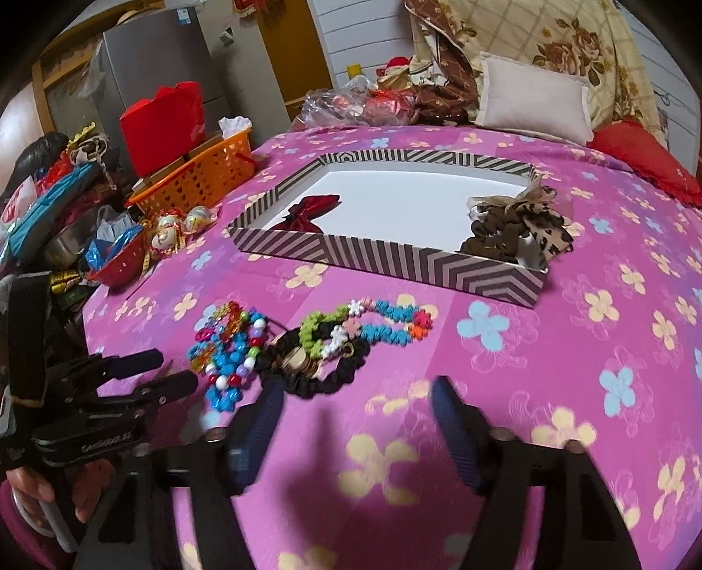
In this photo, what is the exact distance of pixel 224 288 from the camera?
27.1 cm

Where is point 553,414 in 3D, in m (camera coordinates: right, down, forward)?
(0.118, 0.061, 0.119)

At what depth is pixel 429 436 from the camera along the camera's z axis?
13.5 cm

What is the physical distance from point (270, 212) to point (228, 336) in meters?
0.210

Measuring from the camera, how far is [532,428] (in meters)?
0.119

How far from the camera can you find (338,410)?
0.518 feet

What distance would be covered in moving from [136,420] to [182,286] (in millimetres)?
243

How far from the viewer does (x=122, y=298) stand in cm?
34.5

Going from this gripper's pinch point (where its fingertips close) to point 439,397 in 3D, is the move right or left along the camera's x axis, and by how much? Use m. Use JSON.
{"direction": "right", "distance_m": 0.035}

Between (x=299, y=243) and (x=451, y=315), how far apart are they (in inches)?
5.81

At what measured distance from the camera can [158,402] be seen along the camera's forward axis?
137 mm

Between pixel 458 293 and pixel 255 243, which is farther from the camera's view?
pixel 255 243

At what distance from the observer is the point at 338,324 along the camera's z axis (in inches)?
7.30

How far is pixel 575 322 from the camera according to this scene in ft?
0.498

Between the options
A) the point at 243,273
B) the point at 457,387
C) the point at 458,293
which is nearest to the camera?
the point at 457,387

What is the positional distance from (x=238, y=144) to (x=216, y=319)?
462 millimetres

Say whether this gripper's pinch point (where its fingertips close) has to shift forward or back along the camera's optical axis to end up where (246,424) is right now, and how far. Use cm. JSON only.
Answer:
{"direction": "back", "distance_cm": 4.7}

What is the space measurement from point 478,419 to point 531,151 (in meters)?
0.480

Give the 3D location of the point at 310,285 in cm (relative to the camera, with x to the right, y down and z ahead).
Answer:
(-3.8, -2.3, 23.9)

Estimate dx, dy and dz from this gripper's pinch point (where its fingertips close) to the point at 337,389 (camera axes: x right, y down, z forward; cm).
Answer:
(-1.1, 1.2, 3.6)

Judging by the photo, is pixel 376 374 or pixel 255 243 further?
pixel 255 243

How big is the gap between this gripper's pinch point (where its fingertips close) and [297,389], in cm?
5.2

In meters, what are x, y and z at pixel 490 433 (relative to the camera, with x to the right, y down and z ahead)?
(0.045, 0.040, 0.074)

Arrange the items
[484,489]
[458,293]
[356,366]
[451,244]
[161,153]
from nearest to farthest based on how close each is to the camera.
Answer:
1. [484,489]
2. [356,366]
3. [458,293]
4. [451,244]
5. [161,153]

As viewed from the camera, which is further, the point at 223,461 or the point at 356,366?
the point at 356,366

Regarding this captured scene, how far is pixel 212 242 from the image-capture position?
0.361 metres

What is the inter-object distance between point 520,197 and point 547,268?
6.9 centimetres
